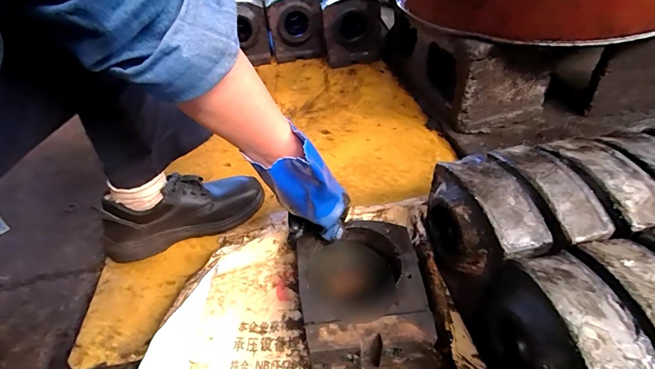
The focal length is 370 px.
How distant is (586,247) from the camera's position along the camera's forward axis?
37.7cm

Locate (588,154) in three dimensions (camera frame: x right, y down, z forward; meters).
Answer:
(0.320, -0.037, 0.448)

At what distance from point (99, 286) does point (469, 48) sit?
0.738m

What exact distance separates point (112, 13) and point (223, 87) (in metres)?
0.112

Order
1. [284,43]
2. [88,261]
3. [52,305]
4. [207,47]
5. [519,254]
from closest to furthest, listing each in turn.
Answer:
1. [207,47]
2. [519,254]
3. [52,305]
4. [88,261]
5. [284,43]

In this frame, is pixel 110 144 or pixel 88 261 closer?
pixel 110 144

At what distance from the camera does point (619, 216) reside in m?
0.394

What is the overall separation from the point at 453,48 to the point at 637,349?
564mm

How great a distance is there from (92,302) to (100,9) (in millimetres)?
474

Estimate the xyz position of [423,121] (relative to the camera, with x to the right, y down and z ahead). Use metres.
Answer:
(0.220, -0.143, 0.835)

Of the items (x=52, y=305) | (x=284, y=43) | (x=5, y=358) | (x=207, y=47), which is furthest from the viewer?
(x=284, y=43)

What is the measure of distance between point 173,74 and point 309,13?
869 mm

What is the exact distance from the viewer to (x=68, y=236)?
2.214 ft

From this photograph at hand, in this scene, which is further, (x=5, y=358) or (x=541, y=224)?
(x=5, y=358)

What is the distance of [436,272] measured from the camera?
1.563 feet

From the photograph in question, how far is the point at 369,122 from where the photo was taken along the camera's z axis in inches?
34.28

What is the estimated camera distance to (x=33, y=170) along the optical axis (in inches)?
32.68

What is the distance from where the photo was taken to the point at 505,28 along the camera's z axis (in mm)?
604

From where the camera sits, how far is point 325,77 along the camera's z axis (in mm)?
1047

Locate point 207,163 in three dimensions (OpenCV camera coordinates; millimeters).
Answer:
(-263, -46, 805)

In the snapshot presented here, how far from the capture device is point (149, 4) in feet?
0.874

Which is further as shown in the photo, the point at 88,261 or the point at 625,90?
the point at 625,90

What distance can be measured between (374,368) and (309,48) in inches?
38.95
